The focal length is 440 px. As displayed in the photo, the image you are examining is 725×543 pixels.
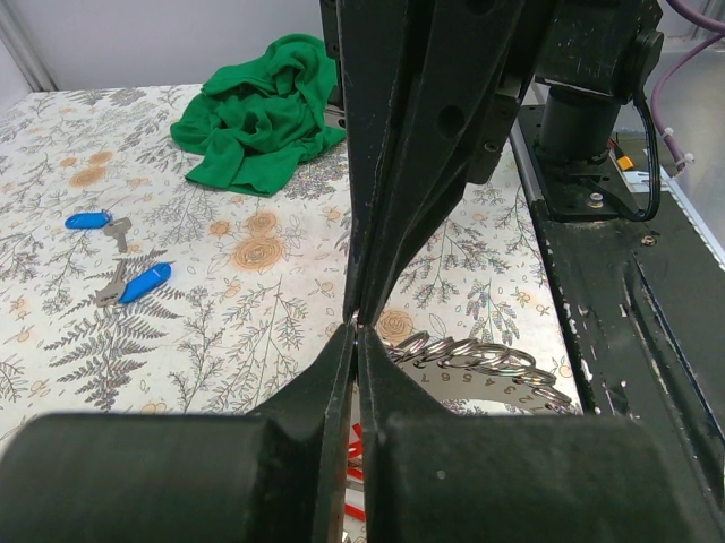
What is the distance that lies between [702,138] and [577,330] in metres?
0.300

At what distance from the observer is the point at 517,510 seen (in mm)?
30

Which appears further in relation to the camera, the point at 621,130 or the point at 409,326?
the point at 621,130

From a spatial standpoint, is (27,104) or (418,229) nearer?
(418,229)

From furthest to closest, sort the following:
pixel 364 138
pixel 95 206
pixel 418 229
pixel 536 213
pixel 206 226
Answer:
1. pixel 95 206
2. pixel 206 226
3. pixel 536 213
4. pixel 418 229
5. pixel 364 138

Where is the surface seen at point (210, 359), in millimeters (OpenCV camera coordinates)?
(-108, 57, 305)

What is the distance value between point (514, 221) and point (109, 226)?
0.379 meters

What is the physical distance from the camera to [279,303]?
33.7 cm

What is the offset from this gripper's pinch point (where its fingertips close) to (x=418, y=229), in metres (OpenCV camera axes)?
(0.026, -0.038, 0.032)

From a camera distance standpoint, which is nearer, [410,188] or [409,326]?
[410,188]

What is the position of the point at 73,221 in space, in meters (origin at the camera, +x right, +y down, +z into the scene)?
(-0.288, -0.055, 0.429)

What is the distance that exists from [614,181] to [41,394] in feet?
1.581

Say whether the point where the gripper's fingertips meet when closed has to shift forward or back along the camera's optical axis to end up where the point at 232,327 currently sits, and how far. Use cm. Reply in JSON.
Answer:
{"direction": "forward", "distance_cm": 17.5}

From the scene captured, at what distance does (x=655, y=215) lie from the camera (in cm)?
34.1

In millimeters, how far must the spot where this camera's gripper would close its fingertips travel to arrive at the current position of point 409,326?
167

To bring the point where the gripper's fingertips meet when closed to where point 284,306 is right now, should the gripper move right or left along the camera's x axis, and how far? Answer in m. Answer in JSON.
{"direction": "left", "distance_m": 0.057}

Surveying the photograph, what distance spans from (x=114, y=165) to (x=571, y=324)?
50.3 centimetres

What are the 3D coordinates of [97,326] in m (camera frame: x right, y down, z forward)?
(-0.205, 0.038, 0.335)

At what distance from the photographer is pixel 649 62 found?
13.09 inches

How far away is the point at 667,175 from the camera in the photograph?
40.3 cm

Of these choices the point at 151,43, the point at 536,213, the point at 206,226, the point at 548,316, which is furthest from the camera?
the point at 151,43

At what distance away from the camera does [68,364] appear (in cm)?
31.2

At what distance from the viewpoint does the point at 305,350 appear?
30.5 cm

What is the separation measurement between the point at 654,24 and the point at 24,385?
1.732ft

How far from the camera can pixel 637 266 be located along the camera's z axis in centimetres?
32.8

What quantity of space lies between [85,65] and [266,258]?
23.73 inches

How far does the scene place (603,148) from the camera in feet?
1.317
